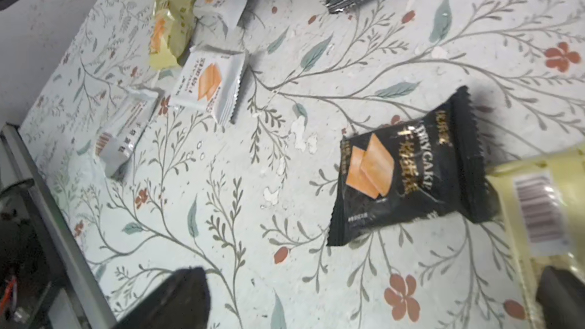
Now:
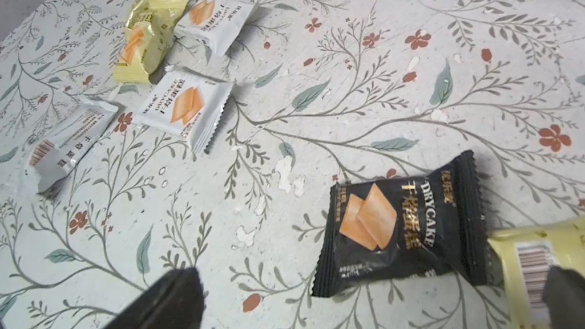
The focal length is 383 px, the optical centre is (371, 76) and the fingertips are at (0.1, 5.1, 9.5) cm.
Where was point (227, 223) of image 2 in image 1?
[255, 186]
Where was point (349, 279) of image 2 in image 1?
[358, 227]
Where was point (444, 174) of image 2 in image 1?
[439, 114]
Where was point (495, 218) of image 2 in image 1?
[499, 152]
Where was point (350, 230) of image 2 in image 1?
[355, 181]
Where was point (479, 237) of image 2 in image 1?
[477, 175]
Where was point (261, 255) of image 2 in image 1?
[285, 211]
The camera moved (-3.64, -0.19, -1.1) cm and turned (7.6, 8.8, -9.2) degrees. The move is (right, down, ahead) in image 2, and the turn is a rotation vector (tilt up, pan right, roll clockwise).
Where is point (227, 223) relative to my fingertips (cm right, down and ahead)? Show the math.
Match in image 1: (255, 186)
Lens distortion: small
Corrected for the turn = (255, 186) rotated by (-7.6, -8.8, 9.2) degrees = (157, 225)
Parallax in x = 157 − 227 = -70 px
Pixels from centre = 157 − 371 = -214 px
Depth = (focal length × move right − pixels from centre × move ahead) / parallax = (383 × (-3.64) − (-214) × (-1.1)) / (-70) = (-1394.12 − 235.4) / (-70) = -1629.52 / (-70) = 23.3 cm
Right of the camera ≈ -8.8 cm
Down from the camera ≈ 8.4 cm
From the fingertips = (right, down, depth) − fingertips = (-8.8, 8.4, 23.3) − (0.1, 5.1, 9.5) = (-8.9, 3.3, 13.8) cm
Between the fingers? no
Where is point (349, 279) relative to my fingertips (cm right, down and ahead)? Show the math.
Match in image 1: (358, 227)
Lens distortion: small
Corrected for the turn = (358, 227) rotated by (-7.6, -8.8, 9.2) degrees = (265, 284)
Parallax in x = 265 − 349 = -84 px
Pixels from centre = 265 − 371 = -106 px
Depth = (focal length × move right − pixels from centre × move ahead) / parallax = (383 × (-3.64) − (-106) × (-1.1)) / (-84) = (-1394.12 − 116.6) / (-84) = -1510.72 / (-84) = 18.0 cm
Right of the camera ≈ -1.1 cm
Down from the camera ≈ 8.9 cm
From the fingertips = (right, down, depth) − fingertips = (-1.1, 8.9, 18.0) − (0.1, 5.1, 9.5) = (-1.2, 3.8, 8.5) cm
Between the fingers? no
